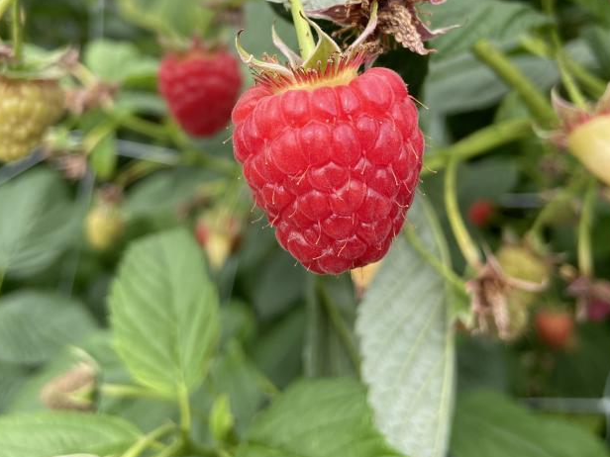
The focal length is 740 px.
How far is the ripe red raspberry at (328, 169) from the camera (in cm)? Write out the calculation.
Edges: (339, 65), (339, 275)
Actual size ≈ 2.3 cm
Size in pixels = 275 - 65 = 210 px
Distance from the camera = focal length × actual size / size in pixels = 740 × 2.3 / 210 = 8.1 cm
